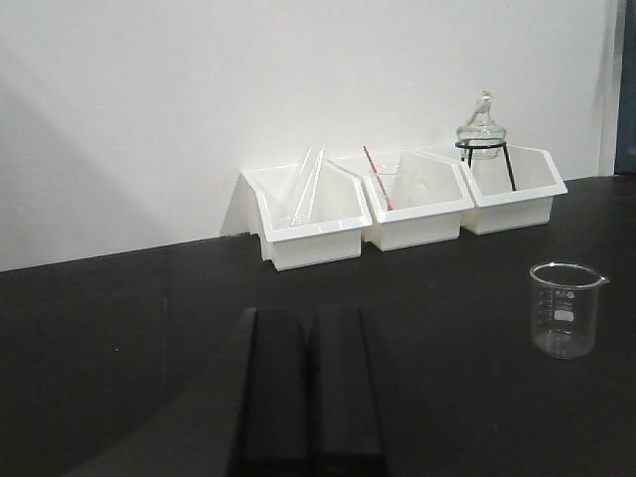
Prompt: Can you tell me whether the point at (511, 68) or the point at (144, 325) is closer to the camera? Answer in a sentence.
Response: The nearer one is the point at (144, 325).

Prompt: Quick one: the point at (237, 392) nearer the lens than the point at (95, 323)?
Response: yes

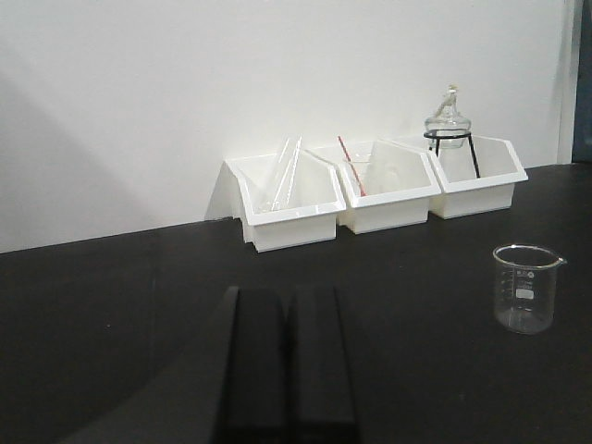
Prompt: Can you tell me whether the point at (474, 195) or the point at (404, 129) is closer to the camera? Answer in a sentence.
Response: The nearer one is the point at (474, 195).

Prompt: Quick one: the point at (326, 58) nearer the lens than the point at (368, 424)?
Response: no

